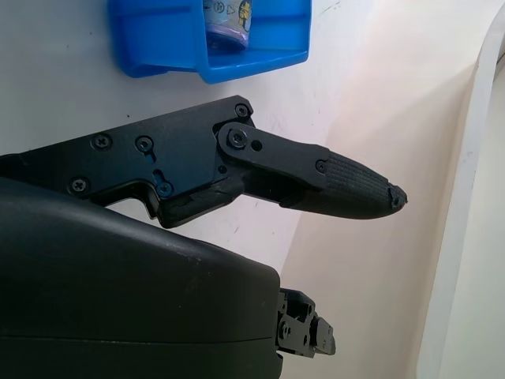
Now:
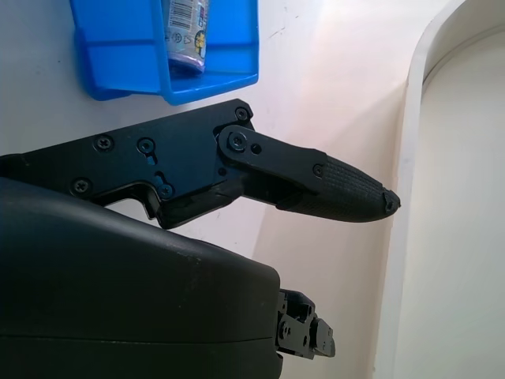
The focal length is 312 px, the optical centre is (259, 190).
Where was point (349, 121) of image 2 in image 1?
[403, 107]
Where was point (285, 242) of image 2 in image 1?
[322, 234]
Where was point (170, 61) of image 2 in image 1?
[209, 34]
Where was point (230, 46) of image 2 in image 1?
[279, 20]
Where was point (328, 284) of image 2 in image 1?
[366, 282]
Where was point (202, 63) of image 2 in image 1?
[246, 37]
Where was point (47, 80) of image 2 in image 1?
[79, 54]
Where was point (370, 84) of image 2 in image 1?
[432, 65]
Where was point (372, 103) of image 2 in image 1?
[433, 88]
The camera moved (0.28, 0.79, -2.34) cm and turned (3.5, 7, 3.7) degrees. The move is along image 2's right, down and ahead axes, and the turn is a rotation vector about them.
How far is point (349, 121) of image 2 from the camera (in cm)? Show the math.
In image 1: (403, 107)
Lens distortion: small
Corrected for the turn = (403, 107) rotated by (-3.5, -7, -3.7) degrees = (353, 123)
Shift in x = 353 − 349 = 4 px, too small to triangulate
Estimated depth ≈ 58.4 cm
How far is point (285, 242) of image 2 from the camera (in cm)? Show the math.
In image 1: (322, 234)
Lens distortion: small
Corrected for the turn = (322, 234) rotated by (-3.5, -7, -3.7) degrees = (287, 250)
Shift in y = 250 − 242 = 8 px, too small to triangulate
Estimated depth ≈ 54.8 cm
